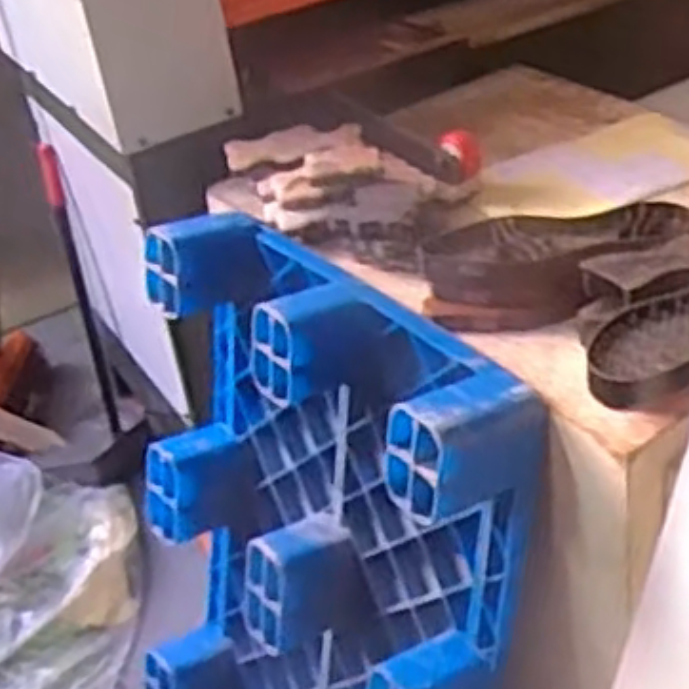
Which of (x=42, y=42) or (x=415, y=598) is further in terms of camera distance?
(x=42, y=42)

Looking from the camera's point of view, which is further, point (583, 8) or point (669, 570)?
point (583, 8)

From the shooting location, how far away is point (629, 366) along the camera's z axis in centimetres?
102.2

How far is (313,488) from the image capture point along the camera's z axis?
152.1 centimetres

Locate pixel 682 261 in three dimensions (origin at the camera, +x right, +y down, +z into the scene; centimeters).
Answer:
(35.6, -8.7, 114.1)

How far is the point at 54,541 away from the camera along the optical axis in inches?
81.45

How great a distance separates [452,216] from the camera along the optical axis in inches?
56.41

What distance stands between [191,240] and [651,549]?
2.311ft

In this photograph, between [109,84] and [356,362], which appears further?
[109,84]

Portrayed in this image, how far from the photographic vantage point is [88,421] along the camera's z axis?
7.758 ft

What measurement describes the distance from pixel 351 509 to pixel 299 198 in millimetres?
400

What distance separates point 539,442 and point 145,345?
4.356ft

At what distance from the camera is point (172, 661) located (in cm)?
174.7

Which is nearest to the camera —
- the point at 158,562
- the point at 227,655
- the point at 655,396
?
the point at 655,396

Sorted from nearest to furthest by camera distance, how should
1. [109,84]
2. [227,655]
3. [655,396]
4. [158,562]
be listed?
[655,396] < [109,84] < [227,655] < [158,562]

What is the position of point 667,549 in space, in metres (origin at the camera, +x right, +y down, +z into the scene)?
(0.307, 0.194, 1.054)

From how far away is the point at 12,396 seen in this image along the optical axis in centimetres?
247.5

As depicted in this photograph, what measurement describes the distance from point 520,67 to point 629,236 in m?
0.714

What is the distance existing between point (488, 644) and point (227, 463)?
54.1 cm

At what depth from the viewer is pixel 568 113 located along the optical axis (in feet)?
5.524

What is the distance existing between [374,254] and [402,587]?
40.2 cm

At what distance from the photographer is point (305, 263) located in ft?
4.618

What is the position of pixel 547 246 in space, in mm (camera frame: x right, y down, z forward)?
(228, -110, 1229)
